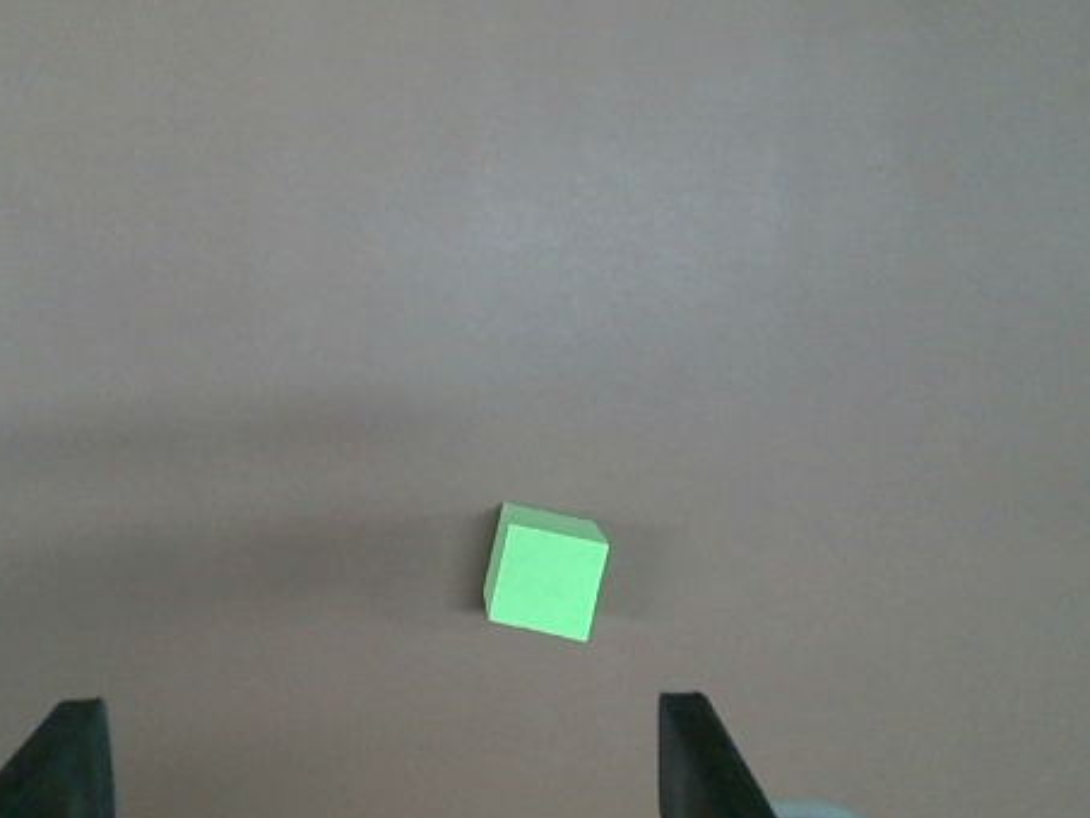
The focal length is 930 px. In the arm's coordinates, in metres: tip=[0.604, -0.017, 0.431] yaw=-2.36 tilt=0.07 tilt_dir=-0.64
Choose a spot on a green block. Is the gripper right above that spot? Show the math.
Green block: pixel (547, 556)
Going straight down, the gripper lands at: (432, 430)
Offset right in the image ≈ 0.067 m
Offset up in the image ≈ -0.069 m
Image right, in the arm's axes = (cos(yaw), sin(yaw)) = (cos(-2.36), sin(-2.36)) = (-0.710, -0.704)
Image up, in the arm's axes = (-sin(yaw), cos(yaw)) = (0.704, -0.710)
Move = offset right · image right + offset up · image up = 0.067 · (-0.710, -0.704) + (-0.069) · (0.704, -0.710) = (-0.096, 0.002) m
Goal = tip + move = (0.604, -0.017) + (-0.096, 0.002) = (0.508, -0.015) m
Length of the move = √((-0.096)² + 0.002²) = 0.096 m
Lined up (within 0.02 m)? 0.096 ≥ 0.02, so no
